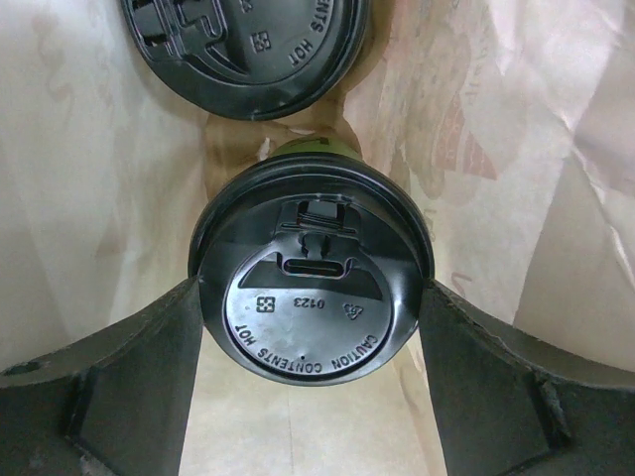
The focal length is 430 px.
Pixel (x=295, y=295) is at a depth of 5.6 inches.
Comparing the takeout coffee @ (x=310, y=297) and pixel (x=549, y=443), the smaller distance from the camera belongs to pixel (x=549, y=443).
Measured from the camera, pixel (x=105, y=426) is 3.0 inches away.
